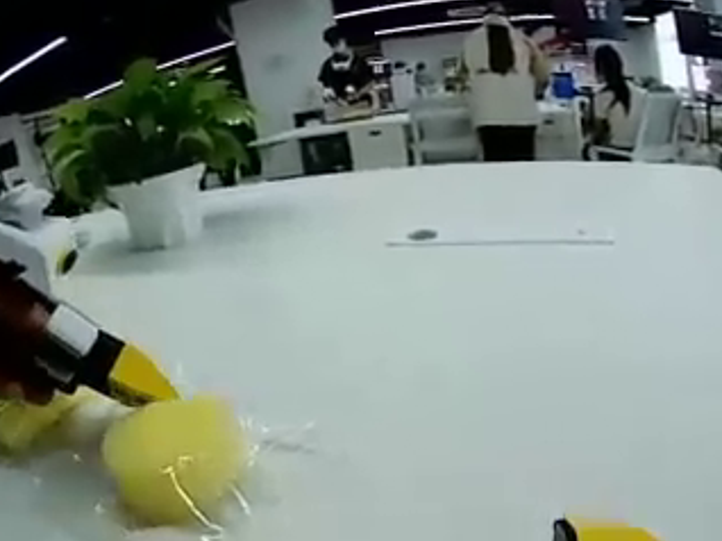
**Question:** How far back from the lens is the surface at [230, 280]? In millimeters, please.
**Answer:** 570 millimeters

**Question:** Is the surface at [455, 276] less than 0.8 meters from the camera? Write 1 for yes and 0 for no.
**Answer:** 1

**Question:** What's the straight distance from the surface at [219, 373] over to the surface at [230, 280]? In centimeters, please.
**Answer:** 22 centimeters

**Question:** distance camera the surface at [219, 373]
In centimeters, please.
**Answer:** 37 centimeters

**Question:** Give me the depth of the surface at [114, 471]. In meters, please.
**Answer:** 0.21 meters

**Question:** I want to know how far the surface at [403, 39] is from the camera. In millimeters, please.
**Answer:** 5762 millimeters

